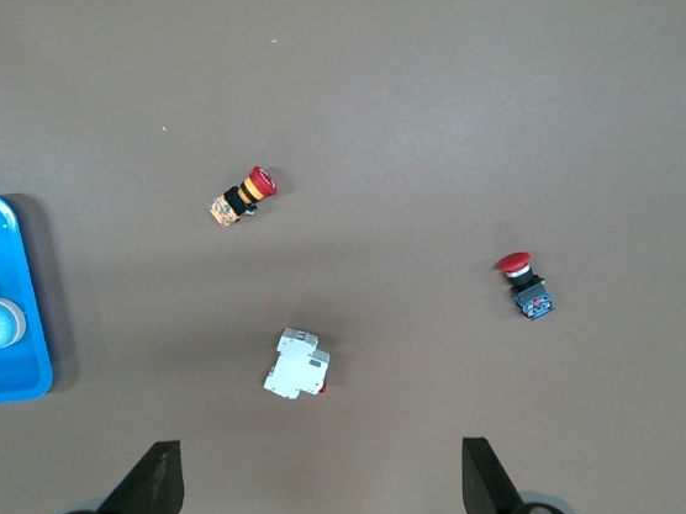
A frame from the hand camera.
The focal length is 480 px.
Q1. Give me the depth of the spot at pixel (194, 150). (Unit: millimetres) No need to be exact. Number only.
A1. 586

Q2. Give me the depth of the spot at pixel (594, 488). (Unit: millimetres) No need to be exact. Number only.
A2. 625

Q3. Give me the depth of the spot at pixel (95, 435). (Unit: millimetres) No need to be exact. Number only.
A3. 652

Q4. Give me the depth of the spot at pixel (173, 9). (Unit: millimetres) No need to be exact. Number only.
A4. 562

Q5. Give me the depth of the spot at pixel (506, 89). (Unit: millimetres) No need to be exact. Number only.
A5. 554

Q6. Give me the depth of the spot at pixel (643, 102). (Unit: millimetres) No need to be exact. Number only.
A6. 547

